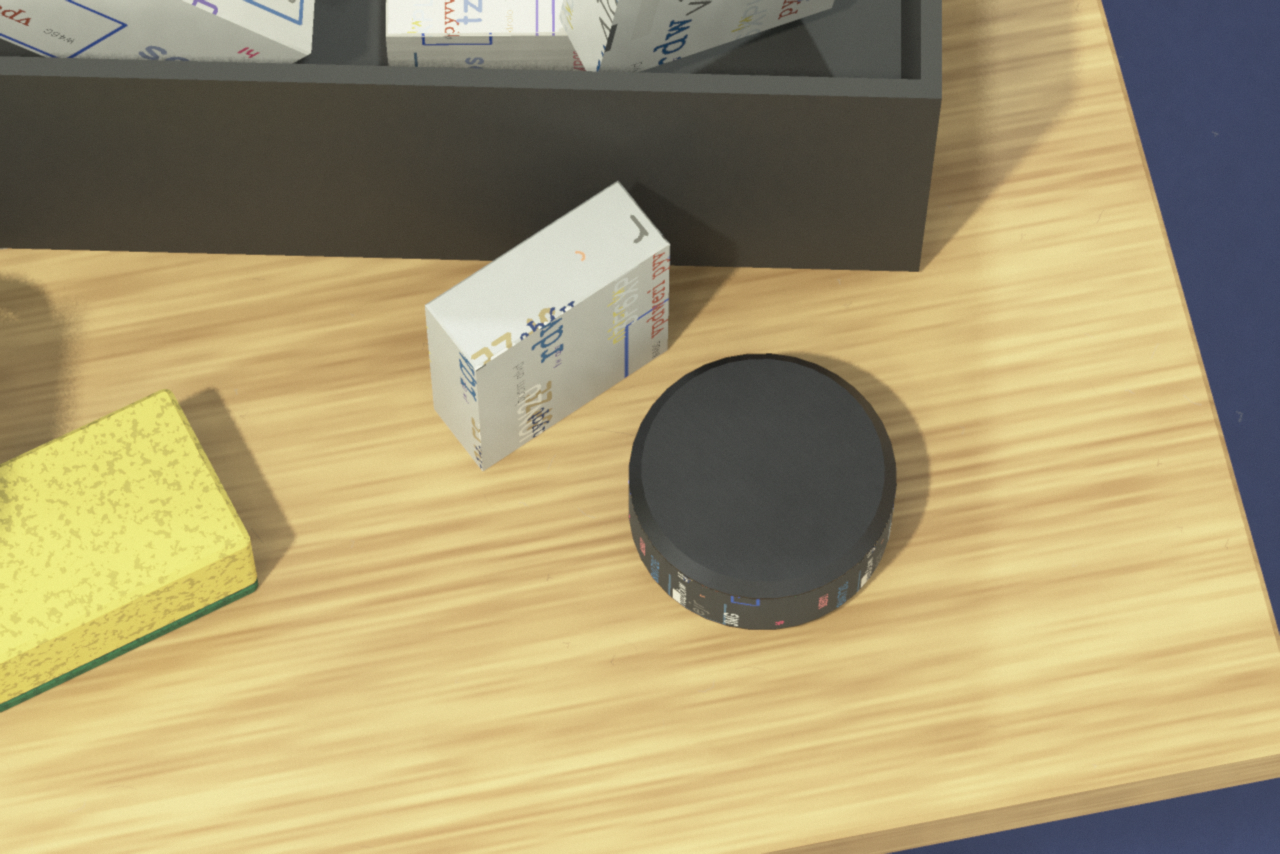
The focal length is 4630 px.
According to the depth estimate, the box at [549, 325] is 1.44 m from the camera.
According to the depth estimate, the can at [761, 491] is 1.46 m from the camera.
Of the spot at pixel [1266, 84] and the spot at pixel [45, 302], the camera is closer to the spot at pixel [45, 302].
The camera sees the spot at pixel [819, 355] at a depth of 1.52 m.
